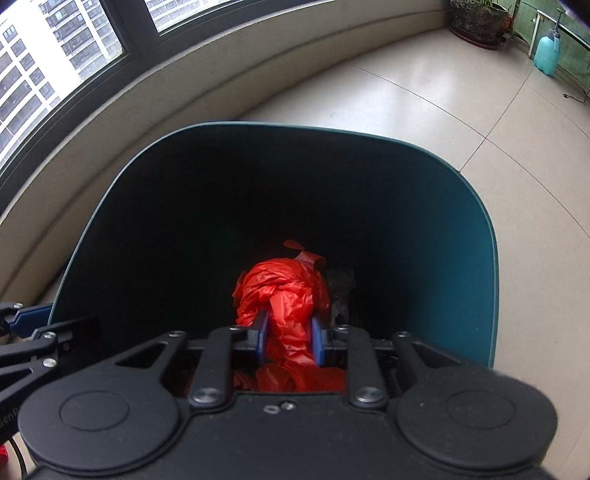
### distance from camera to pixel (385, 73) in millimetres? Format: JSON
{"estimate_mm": 696}

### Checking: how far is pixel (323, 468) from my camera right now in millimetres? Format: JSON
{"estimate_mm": 40}

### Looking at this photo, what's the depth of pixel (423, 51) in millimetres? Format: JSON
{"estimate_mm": 760}

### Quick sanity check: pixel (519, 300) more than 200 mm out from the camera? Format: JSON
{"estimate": true}

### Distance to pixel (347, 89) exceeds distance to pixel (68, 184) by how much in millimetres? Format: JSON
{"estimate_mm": 170}

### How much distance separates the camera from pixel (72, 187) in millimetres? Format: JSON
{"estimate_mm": 486}

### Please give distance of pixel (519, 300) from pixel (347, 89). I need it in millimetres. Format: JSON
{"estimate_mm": 658}

